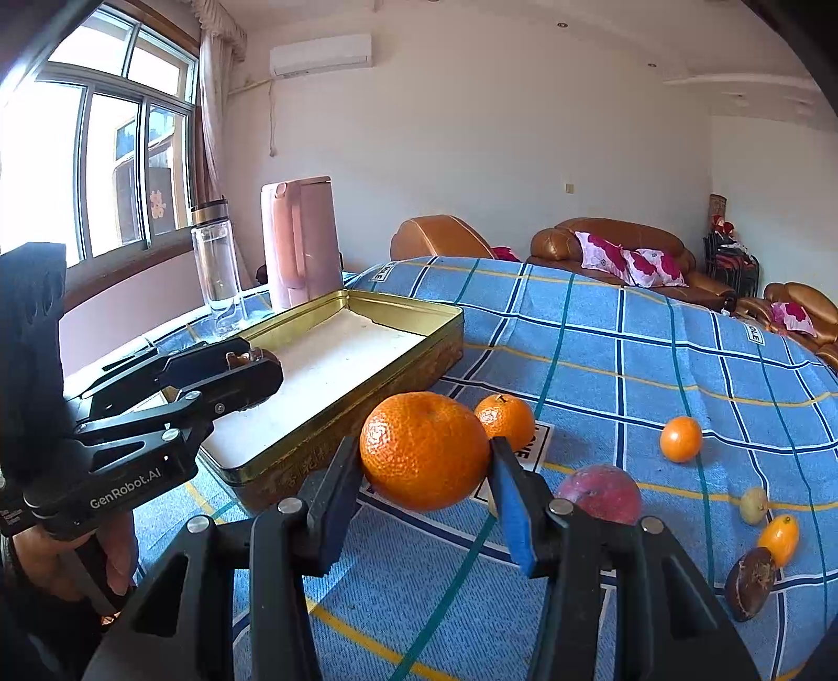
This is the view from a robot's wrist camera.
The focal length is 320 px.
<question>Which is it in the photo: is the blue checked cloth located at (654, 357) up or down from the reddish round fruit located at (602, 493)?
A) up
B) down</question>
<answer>A)</answer>
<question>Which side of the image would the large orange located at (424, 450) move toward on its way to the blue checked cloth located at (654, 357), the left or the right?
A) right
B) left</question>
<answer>A)</answer>
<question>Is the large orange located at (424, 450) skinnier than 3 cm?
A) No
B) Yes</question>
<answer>A)</answer>
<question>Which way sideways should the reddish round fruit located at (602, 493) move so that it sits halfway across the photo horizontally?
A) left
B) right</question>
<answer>A)</answer>
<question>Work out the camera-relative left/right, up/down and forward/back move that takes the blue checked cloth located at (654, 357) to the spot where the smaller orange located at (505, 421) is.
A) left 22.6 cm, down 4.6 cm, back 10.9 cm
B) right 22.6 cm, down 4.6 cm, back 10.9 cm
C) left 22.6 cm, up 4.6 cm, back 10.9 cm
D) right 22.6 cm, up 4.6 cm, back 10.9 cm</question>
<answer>A)</answer>
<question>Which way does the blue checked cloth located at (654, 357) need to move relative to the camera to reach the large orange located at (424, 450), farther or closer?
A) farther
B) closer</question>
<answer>B)</answer>
